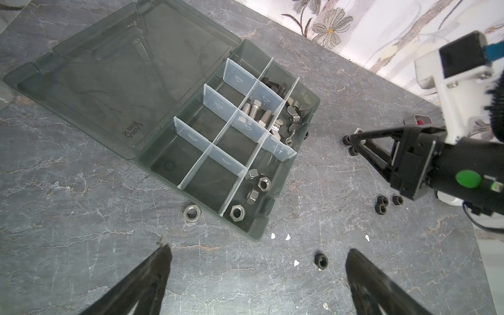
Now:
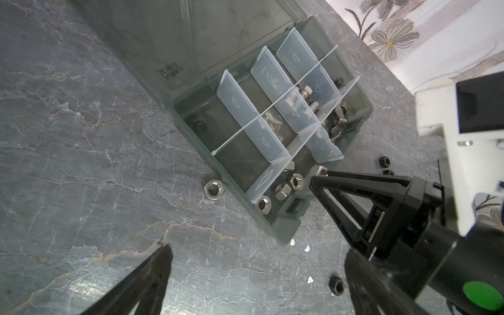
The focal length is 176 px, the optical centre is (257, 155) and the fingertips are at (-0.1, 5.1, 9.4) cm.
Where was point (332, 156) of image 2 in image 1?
[289, 154]
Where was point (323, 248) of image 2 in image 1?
[303, 233]
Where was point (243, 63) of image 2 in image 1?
[195, 98]
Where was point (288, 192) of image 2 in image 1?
[256, 196]
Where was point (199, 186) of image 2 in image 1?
[180, 214]
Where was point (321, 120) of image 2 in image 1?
[269, 128]
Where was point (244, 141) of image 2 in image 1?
[211, 164]
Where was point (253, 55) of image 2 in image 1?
[201, 91]
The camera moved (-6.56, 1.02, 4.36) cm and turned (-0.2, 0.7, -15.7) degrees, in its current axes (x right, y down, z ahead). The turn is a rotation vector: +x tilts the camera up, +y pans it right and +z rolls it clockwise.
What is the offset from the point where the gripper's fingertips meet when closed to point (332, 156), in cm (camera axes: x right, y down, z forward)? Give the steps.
In image 1: (289, 154)
Lens distortion: small
Corrected for the turn = (289, 154) rotated by (0.2, -0.7, 15.7) degrees = (286, 162)
Disparity in x = 286 − 332 = -46 px
Pixels from centre = 286 − 257 = 29 px
Depth = (focal length × move right − pixels from centre × move ahead) ÷ disparity = (176 × (-6.56) − 29 × 4.36) ÷ (-46) = (-1154.56 − 126.44) ÷ (-46) = -1281 ÷ (-46) = 27.8 cm
Right of the camera ≈ 11.7 cm
Down from the camera ≈ 0.2 cm
Offset = (right, down, depth) − fingertips = (11.7, 0.2, 27.8) − (-0.1, 5.1, 9.4) = (11.8, -4.9, 18.4) cm
Between the fingers? no
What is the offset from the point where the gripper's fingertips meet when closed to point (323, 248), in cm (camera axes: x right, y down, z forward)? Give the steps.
In image 1: (303, 233)
Lens distortion: small
Corrected for the turn = (303, 233) rotated by (0.2, -0.7, 15.7) degrees = (278, 241)
Disparity in x = 278 − 323 = -45 px
Pixels from centre = 278 − 257 = 21 px
Depth = (focal length × move right − pixels from centre × move ahead) ÷ disparity = (176 × (-6.56) − 21 × 4.36) ÷ (-45) = (-1154.56 − 91.56) ÷ (-45) = -1246.12 ÷ (-45) = 27.7 cm
Right of the camera ≈ 10.3 cm
Down from the camera ≈ 13.6 cm
Offset = (right, down, depth) − fingertips = (10.3, 13.6, 27.7) − (-0.1, 5.1, 9.4) = (10.4, 8.5, 18.3) cm
Between the fingers? no
